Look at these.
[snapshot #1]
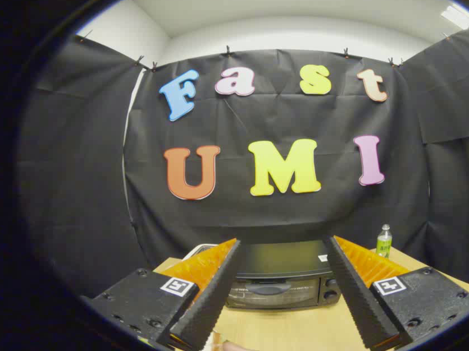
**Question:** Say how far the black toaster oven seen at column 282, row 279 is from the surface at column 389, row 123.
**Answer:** Around 1046 mm.

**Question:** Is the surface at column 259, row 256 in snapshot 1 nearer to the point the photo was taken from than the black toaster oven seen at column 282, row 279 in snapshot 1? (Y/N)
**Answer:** N.

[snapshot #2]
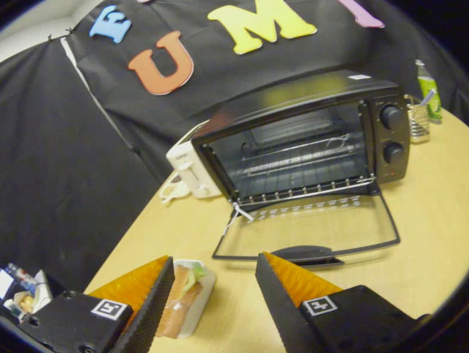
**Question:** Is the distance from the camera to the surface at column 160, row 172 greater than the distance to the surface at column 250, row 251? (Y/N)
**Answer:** Y.

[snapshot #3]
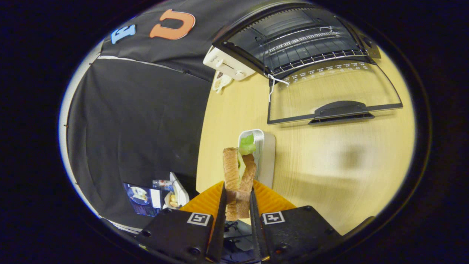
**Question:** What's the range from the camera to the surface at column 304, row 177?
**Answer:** Around 171 mm.

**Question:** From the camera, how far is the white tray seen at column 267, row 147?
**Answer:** Around 209 mm.

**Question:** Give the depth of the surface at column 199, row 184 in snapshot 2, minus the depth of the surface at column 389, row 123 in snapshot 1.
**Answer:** -283 mm.

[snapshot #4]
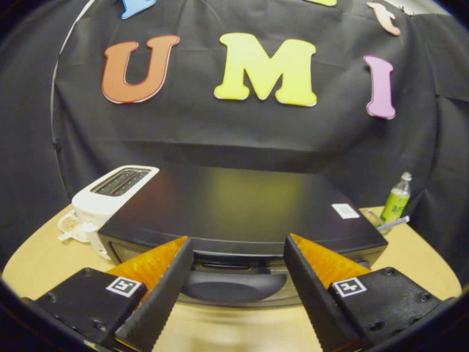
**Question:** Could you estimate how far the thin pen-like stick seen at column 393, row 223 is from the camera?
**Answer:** Around 286 mm.

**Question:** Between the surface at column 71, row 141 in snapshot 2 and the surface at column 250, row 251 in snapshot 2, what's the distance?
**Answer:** Around 951 mm.

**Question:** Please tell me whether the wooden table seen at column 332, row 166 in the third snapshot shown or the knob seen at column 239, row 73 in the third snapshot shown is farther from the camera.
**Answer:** The knob.

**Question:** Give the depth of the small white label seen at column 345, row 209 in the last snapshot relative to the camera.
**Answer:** Around 228 mm.

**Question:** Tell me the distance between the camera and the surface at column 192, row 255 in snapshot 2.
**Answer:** Around 319 mm.

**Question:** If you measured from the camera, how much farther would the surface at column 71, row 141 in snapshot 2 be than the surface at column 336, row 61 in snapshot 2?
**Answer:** Around 184 mm.

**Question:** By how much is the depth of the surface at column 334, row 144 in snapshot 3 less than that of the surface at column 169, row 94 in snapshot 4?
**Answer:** 397 mm.

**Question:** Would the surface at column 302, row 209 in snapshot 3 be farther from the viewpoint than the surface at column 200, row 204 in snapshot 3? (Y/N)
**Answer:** N.

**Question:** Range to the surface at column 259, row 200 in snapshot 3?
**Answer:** Around 91 mm.

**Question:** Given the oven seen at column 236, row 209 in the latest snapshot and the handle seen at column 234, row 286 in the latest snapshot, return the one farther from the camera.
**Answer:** The oven.

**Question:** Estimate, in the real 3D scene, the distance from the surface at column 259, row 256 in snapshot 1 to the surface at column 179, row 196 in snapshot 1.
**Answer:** Around 579 mm.

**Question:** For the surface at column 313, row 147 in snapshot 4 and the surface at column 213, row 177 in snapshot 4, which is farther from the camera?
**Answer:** The surface at column 313, row 147 in snapshot 4.

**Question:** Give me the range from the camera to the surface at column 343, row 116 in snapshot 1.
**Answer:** Around 819 mm.

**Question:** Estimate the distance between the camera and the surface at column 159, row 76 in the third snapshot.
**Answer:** Around 694 mm.

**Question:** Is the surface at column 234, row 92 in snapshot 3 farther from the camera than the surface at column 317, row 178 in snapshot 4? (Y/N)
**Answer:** Y.

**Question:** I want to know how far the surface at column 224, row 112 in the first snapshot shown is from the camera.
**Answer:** Around 947 mm.

